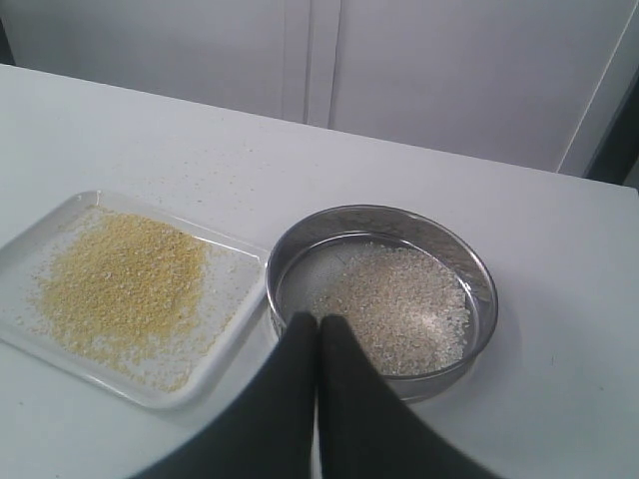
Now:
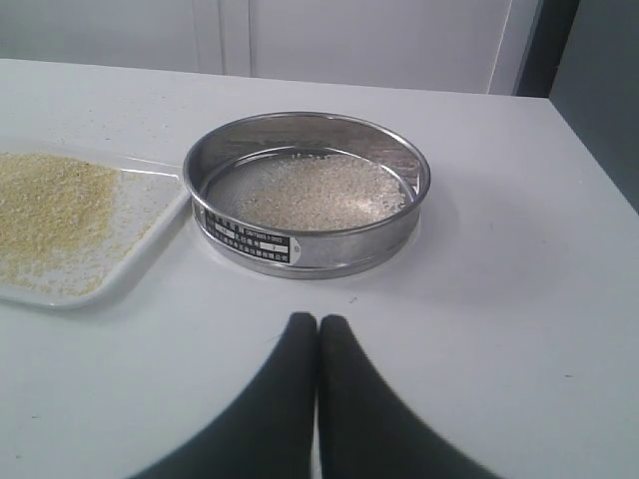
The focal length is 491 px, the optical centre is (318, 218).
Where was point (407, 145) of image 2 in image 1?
[482, 268]
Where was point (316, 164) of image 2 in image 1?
[386, 258]
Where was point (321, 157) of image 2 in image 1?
[393, 249]
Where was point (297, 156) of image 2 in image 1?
[369, 245]
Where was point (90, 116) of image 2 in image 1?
[184, 170]
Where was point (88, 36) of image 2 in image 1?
[183, 41]
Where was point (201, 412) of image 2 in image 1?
out of view
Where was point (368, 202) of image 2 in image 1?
[433, 316]
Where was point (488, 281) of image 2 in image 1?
[539, 432]
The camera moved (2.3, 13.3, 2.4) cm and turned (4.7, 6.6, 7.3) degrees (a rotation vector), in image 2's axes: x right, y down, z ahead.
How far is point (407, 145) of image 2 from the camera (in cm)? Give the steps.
Same point in image 1: (482, 268)
Lens distortion: small
Without the rotation = (482, 268) rotated by (-4.7, -6.6, -7.3) degrees = (430, 289)
Shift in y = 289 − 145 = 144 px
Pixels from centre = 289 − 218 = 71 px
Depth = (focal length × move down − pixels from centre × move ahead) / shift = (491 × 13.3 − 71 × 2.4) / 144 = (6530.3 − 170.4) / 144 = 6359.9 / 144 = 44.2 cm
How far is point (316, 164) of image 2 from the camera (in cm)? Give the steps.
Same point in image 1: (386, 258)
Lens distortion: small
Without the rotation = (386, 258) rotated by (-4.7, -6.6, -7.3) degrees = (337, 293)
Shift in y = 293 − 164 = 129 px
Pixels from centre = 293 − 218 = 75 px
Depth = (focal length × move down − pixels from centre × move ahead) / shift = (491 × 13.3 − 75 × 2.4) / 129 = (6530.3 − 180) / 129 = 6350.3 / 129 = 49.2 cm
